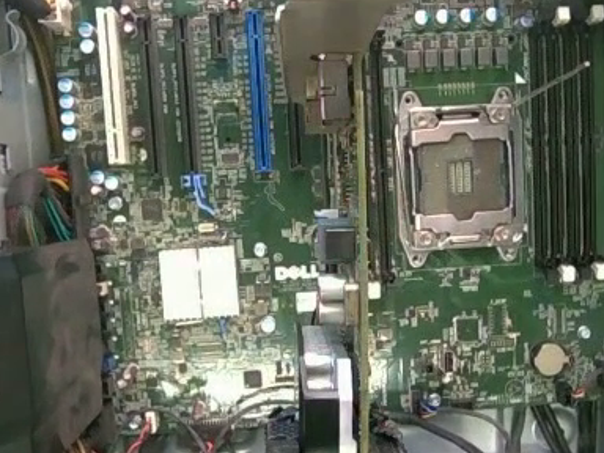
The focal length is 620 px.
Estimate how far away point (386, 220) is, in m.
0.374
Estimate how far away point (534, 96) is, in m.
0.370
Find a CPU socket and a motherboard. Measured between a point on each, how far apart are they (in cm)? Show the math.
CPU socket: pixel (461, 175), depth ≈ 37.3 cm
Motherboard: pixel (216, 202), depth ≈ 37.2 cm
Gap across the image ≈ 14.9 cm
Depth gap = 37.3 − 37.2 = 0.1 cm
Straight-line distance = √(gap across the image² + depth gap²) = √(14.9² + 0.1²) = 14.9 cm
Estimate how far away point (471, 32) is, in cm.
36.8
